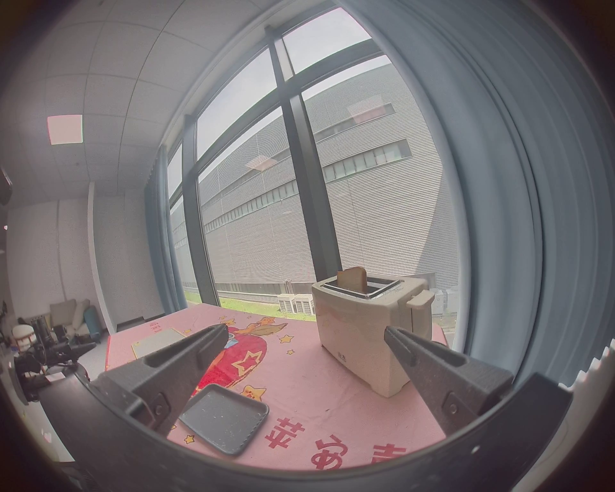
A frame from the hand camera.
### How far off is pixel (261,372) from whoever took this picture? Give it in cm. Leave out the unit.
29.1

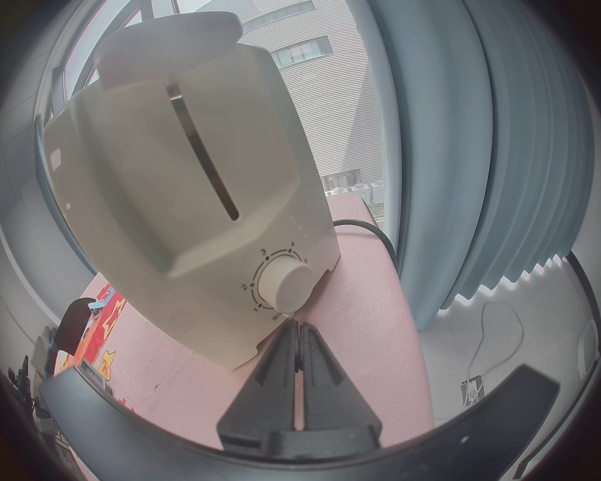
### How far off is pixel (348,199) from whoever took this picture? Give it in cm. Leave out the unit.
23.5

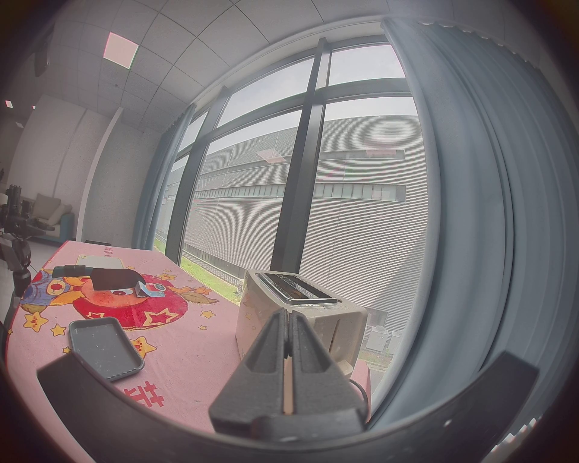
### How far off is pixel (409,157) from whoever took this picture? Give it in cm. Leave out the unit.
52.6

